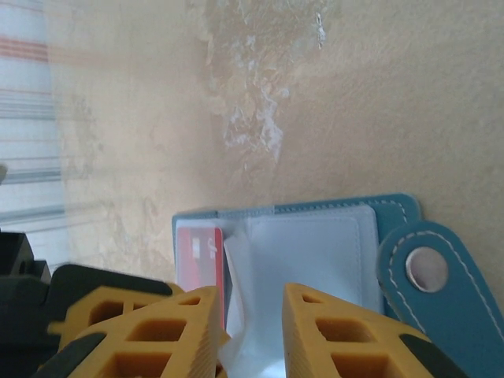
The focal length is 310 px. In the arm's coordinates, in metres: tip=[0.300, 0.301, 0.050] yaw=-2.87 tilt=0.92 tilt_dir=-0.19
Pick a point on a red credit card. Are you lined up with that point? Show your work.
Red credit card: pixel (200, 247)
Going straight down, the gripper lands at: (313, 275)
Gap right in the picture ≈ -0.076 m
Gap up in the picture ≈ -0.007 m, ignoring height (the point only appears above the landing spot because of the viewpoint)
Picture right, in the arm's axes = (cos(yaw), sin(yaw)) = (cos(-2.87), sin(-2.87)) = (-0.963, -0.268)
Picture up, in the arm's axes = (-sin(yaw), cos(yaw)) = (0.268, -0.963)
Move = gap right * picture right + gap up * picture up = -0.076 * (-0.963, -0.268) + (-0.007) * (0.268, -0.963) = (0.071, 0.027) m
Goal = tip + move = (0.300, 0.301) + (0.071, 0.027) = (0.371, 0.328) m
Distance to move = sqrt(0.071^2 + 0.027^2) = 0.076 m
Lined up (within 0.02 m)? 0.076 >= 0.02, so no
